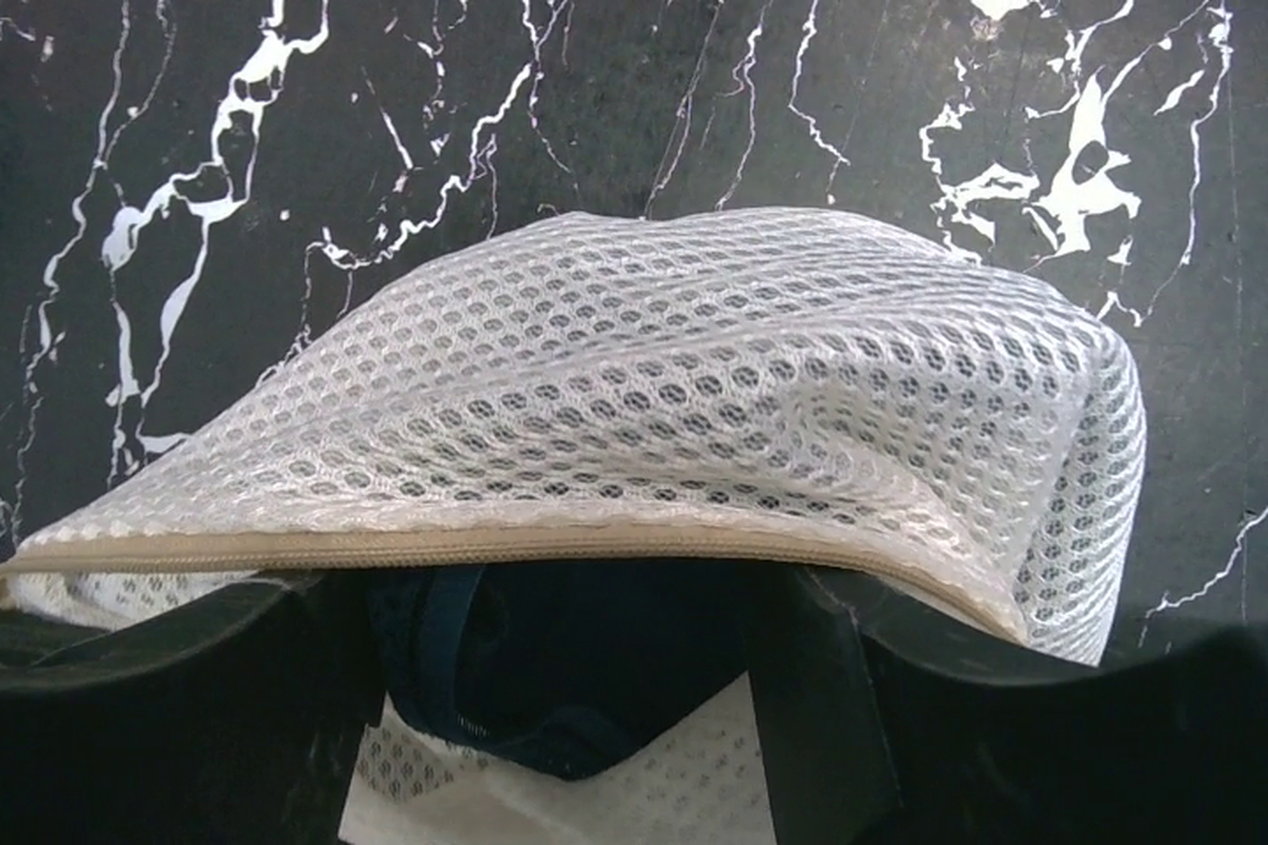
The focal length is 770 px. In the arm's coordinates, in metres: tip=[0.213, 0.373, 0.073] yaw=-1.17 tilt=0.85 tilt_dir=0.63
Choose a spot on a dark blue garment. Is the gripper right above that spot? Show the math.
Dark blue garment: pixel (553, 659)
Spot straight below the gripper: (568, 520)
Error right in the picture ~ 0.003 m
Error up in the picture ~ -0.022 m
Picture right, in the arm's axes = (cos(yaw), sin(yaw)) = (cos(-1.17), sin(-1.17)) = (0.390, -0.921)
Picture up, in the arm's axes = (-sin(yaw), cos(yaw)) = (0.921, 0.390)
Move = error right * picture right + error up * picture up = 0.003 * (0.390, -0.921) + (-0.022) * (0.921, 0.390) = (-0.019, -0.011) m
Goal = tip + move = (0.213, 0.373) + (-0.019, -0.011) = (0.194, 0.362) m
Distance to move = sqrt((-0.019)**2 + (-0.011)**2) = 0.022 m
Lined up (within 0.02 m)? 0.022 >= 0.02, so no
